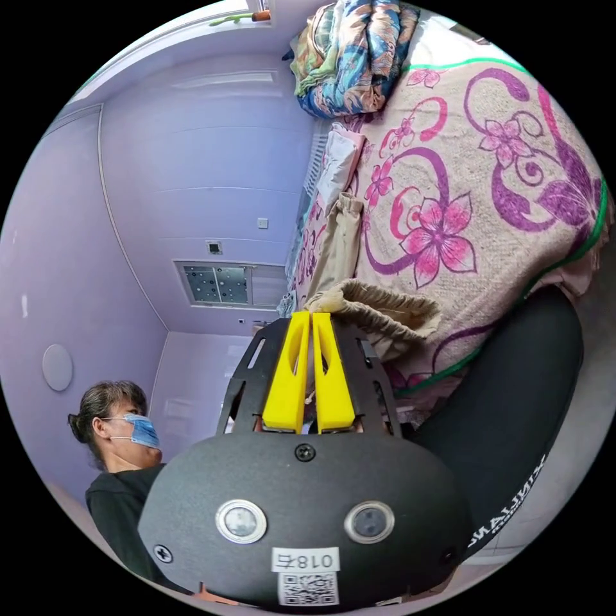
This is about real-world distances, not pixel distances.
**Question:** How far are point (172, 362) and point (317, 274) from each other?
**Answer:** 10.3ft.

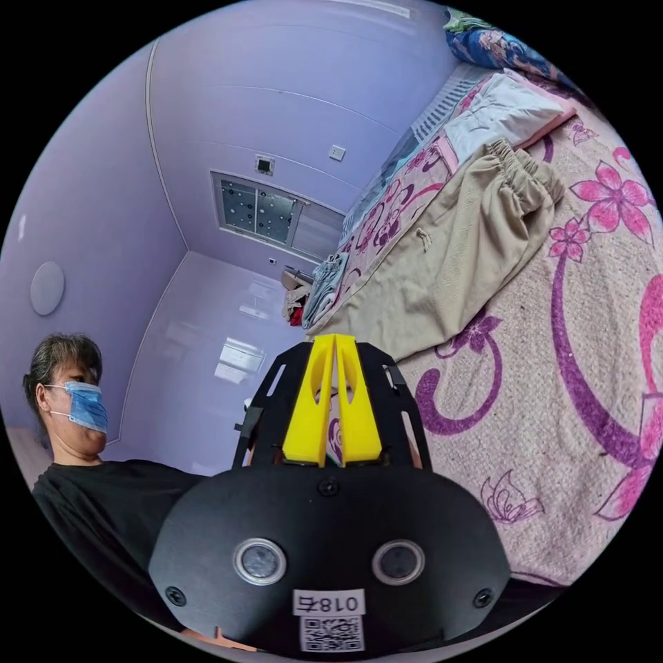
**Question:** How far are point (232, 248) and point (429, 370) from each other?
**Answer:** 9.3ft.

